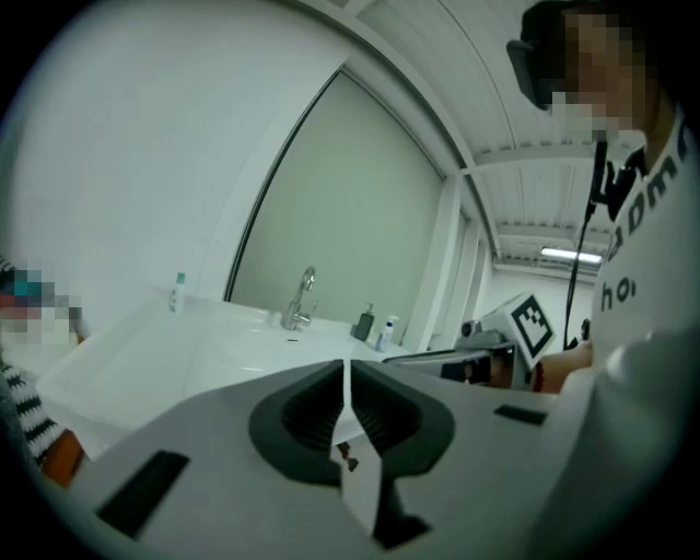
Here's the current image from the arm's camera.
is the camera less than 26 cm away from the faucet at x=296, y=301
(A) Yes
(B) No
B

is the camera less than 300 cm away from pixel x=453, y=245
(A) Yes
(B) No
A

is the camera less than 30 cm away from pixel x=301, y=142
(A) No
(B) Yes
A

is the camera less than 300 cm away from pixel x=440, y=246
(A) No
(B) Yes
B

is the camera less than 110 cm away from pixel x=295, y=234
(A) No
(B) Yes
B

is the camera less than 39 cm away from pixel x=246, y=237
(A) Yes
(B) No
B

